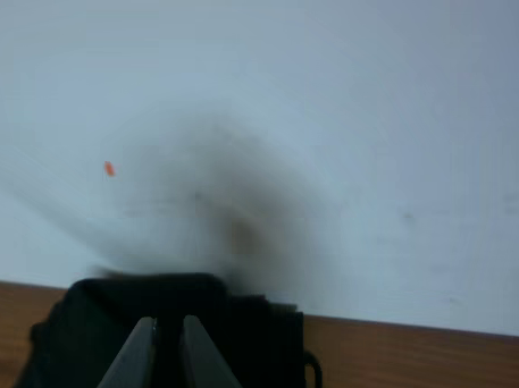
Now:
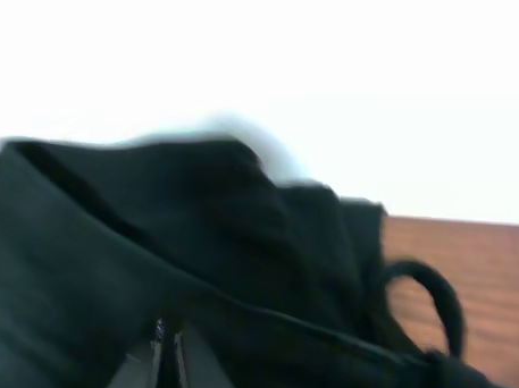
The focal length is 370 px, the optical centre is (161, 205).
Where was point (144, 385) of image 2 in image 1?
on the gripper
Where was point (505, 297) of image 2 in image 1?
[384, 371]
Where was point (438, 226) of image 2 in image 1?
[346, 319]
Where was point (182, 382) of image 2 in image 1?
on the gripper
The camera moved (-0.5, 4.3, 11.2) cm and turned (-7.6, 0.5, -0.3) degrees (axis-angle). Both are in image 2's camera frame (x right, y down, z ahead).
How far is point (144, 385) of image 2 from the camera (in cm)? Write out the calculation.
In image 1: it moves with the camera, so can't triangulate
Depth by eye ≈ 6.1 cm
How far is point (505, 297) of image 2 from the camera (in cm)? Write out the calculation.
In image 1: (384, 371)
Lens distortion: small
Without the rotation = (384, 371) rotated by (7.6, -0.5, 0.3) degrees = (368, 315)
Disparity in x = 368 - 505 = -137 px
Pixels from centre = 368 - 161 = 207 px
Depth = (focal length · move right - pixels from centre · move ahead) / disparity = (370 · (-0.5) - 207 · 11.2) / (-137) = (-185 - 2318.4) / (-137) = -2503.4 / (-137) = 18.3 cm
